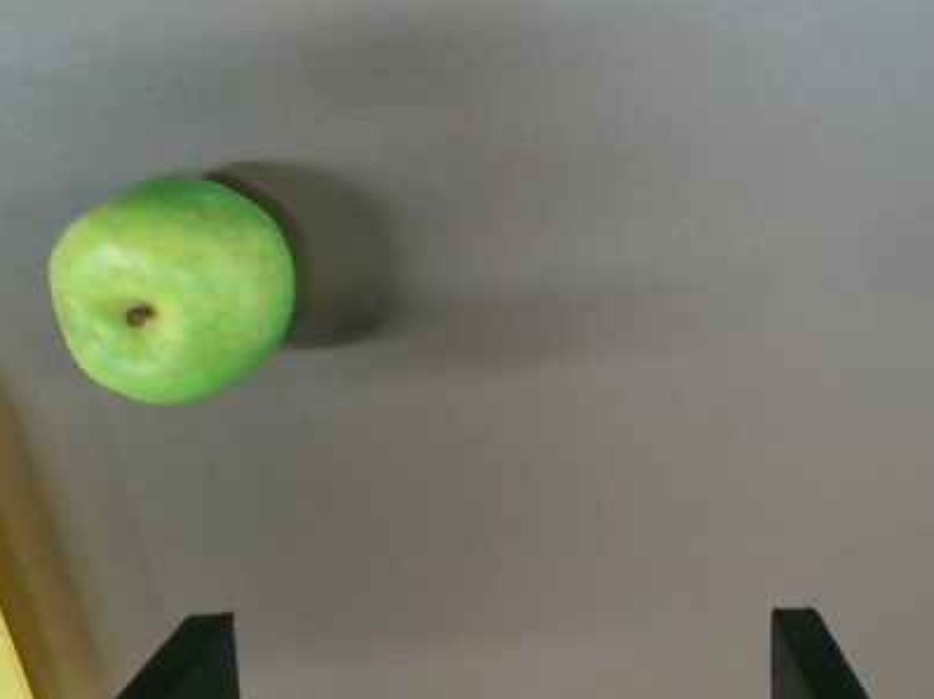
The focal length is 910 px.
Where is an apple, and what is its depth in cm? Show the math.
Location: (170, 275)
Edges: (65, 343), (281, 235)
Size in the image = sqrt((281 - 65)**2 + (343 - 235)**2) = 241 px
Actual size ~ 8.2 cm
Depth = focal length * actual size / size in the image = 910 * 8.2 / 241 = 31.0 cm
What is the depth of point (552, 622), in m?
0.42
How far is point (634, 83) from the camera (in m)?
0.34
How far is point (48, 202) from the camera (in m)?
0.36
